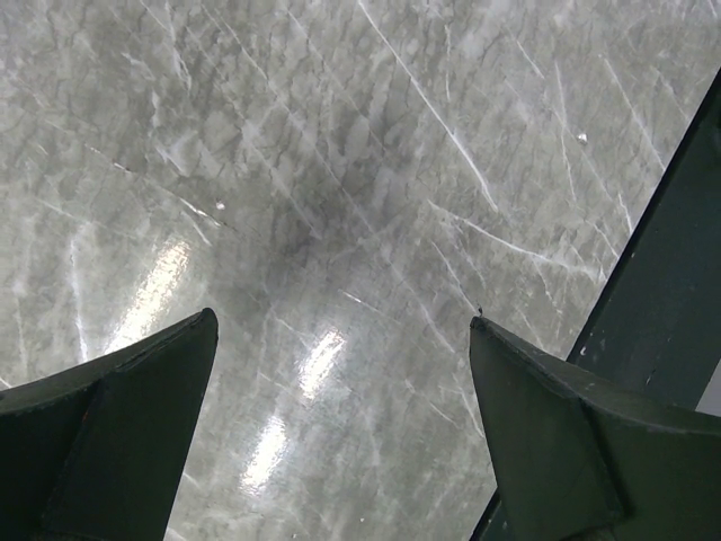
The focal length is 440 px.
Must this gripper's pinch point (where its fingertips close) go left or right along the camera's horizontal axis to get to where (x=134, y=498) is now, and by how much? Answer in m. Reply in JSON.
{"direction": "left", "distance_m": 0.044}

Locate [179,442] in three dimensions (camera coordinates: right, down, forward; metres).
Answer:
(-0.049, 0.046, 0.120)

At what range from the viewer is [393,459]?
0.29 meters

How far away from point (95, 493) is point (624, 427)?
3.66 inches

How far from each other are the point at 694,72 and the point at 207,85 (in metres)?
0.34

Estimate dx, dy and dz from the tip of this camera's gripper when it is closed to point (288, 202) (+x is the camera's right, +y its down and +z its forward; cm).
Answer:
(-3.5, -5.9, 11.0)

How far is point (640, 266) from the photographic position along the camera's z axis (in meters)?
0.32

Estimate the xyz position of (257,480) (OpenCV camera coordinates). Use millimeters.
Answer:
(-62, 127, 268)

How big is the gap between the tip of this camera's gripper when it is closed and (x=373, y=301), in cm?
12.8

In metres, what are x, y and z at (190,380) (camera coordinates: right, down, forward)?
(-0.048, 0.031, 0.127)

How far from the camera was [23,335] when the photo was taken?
23.3cm

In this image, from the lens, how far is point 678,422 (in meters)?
0.07

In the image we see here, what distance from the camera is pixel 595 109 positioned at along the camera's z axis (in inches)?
11.94

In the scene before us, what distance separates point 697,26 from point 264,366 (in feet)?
1.27

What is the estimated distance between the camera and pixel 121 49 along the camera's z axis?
0.763 ft

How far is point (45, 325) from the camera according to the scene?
235 mm

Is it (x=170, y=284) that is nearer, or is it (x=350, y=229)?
(x=170, y=284)

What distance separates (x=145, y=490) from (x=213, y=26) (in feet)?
0.78

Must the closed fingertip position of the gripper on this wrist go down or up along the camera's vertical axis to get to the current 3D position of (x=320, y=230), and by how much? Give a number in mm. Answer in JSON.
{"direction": "up", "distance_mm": 43}

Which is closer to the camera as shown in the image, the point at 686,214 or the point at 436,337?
the point at 436,337

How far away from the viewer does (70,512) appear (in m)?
0.08

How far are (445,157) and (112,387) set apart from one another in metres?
0.24

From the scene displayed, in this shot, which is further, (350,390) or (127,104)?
(350,390)

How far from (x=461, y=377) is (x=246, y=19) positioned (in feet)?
0.84

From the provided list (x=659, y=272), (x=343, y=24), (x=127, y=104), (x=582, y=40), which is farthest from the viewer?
(x=659, y=272)

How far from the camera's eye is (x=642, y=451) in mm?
58

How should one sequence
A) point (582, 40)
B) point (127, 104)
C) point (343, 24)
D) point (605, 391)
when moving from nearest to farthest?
1. point (605, 391)
2. point (127, 104)
3. point (343, 24)
4. point (582, 40)
